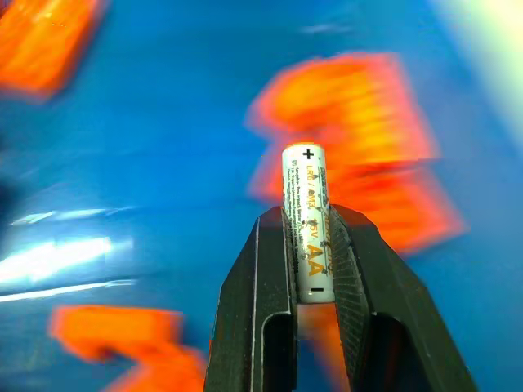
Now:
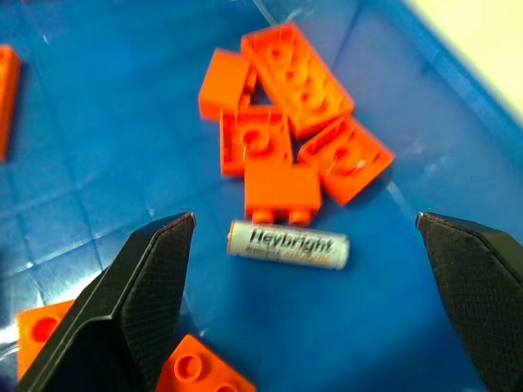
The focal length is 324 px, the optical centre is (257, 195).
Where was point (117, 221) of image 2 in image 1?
[150, 207]
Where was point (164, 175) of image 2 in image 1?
[212, 176]
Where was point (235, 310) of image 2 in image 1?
hidden
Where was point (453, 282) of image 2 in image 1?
on the gripper
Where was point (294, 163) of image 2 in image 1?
moved
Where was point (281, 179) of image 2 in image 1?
hidden
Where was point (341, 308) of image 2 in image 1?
hidden
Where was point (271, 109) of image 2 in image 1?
moved
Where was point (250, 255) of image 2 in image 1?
moved
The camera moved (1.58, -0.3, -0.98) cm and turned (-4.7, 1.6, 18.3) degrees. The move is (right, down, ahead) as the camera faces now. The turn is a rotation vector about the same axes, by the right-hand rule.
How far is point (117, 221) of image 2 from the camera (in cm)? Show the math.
Same point in image 1: (150, 207)
Lens distortion: small
With the camera's turn undone = (150, 207) rotated by (4.7, -1.6, -18.3) degrees = (146, 215)
Shift in x = 146 - 117 = 29 px
Pixels from centre = 146 - 257 = -111 px
Depth = (focal length · move right - pixels from centre · move ahead) / shift = (324 · 1.58 - (-111) · (-0.98)) / 29 = (511.92 - 108.78) / 29 = 403.14 / 29 = 13.9 cm
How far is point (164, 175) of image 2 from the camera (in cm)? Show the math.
Same point in image 1: (212, 176)
Lens distortion: small
With the camera's turn undone = (212, 176) rotated by (4.7, -1.6, -18.3) degrees = (195, 166)
Shift in x = 195 - 164 = 31 px
Pixels from centre = 195 - 257 = -62 px
Depth = (focal length · move right - pixels from centre · move ahead) / shift = (324 · 1.58 - (-62) · (-0.98)) / 31 = (511.92 - 60.76) / 31 = 451.16 / 31 = 14.6 cm
